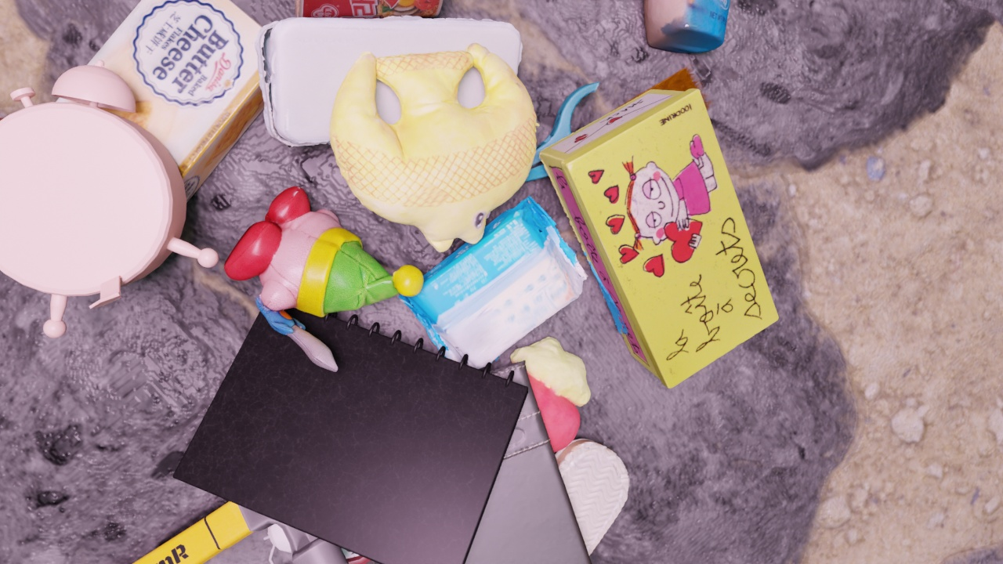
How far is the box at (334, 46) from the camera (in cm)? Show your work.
Edges: (260, 82), (521, 61)
True size ≈ 20.8 cm
Size in the image = sqrt((521 - 260)^2 + (82 - 61)^2) = 262 px
Focal length ≈ 720 px
Distance from the camera = focal length * true size / size in the image = 720 * 20.8 / 262 = 57.2 cm
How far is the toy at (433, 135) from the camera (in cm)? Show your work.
Edges: (330, 142), (537, 142)
True size ≈ 15.8 cm
Size in the image = 537 - 330 = 207 px
Distance from the camera = focal length * true size / size in the image = 720 * 15.8 / 207 = 55.0 cm
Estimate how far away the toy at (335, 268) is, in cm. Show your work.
Edges: (286, 189), (414, 295)
True size ≈ 13.0 cm
Size in the image = sqrt((414 - 286)^2 + (295 - 189)^2) = 166 px
Distance from the camera = focal length * true size / size in the image = 720 * 13.0 / 166 = 56.4 cm
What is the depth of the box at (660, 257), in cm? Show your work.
Edges: (613, 109), (724, 355)
True size ≈ 22.5 cm
Size in the image = sqrt((724 - 613)^2 + (355 - 109)^2) = 270 px
Distance from the camera = focal length * true size / size in the image = 720 * 22.5 / 270 = 60.0 cm
